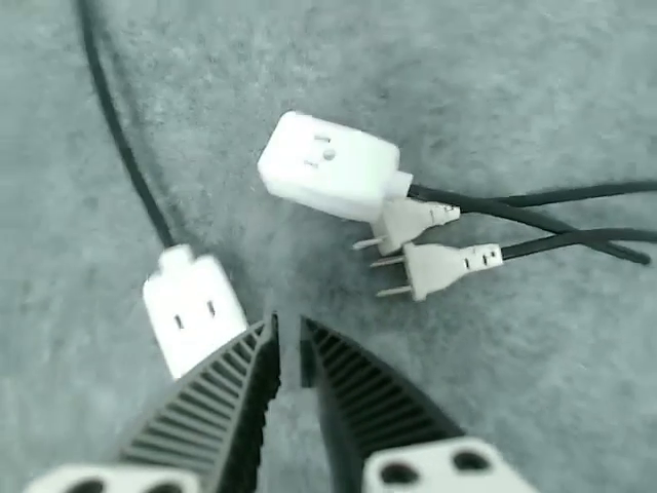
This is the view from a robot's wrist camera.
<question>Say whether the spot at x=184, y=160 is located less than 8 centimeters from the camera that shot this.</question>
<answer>No.</answer>
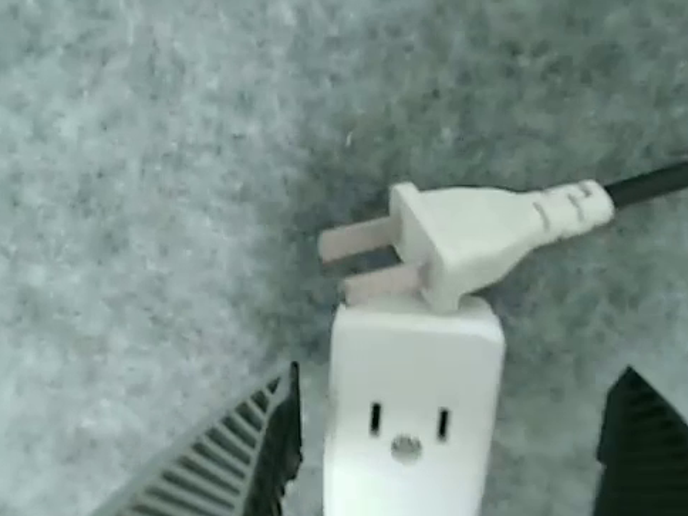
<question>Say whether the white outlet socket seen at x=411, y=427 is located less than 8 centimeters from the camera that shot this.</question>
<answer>No.</answer>
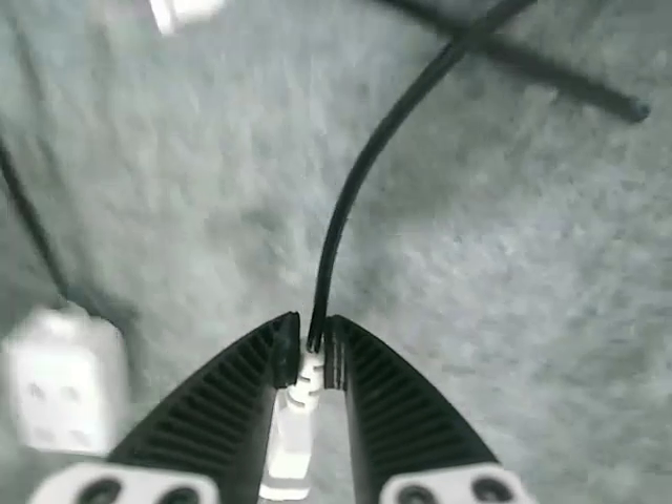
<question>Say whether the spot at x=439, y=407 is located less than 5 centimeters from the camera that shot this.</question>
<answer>No.</answer>
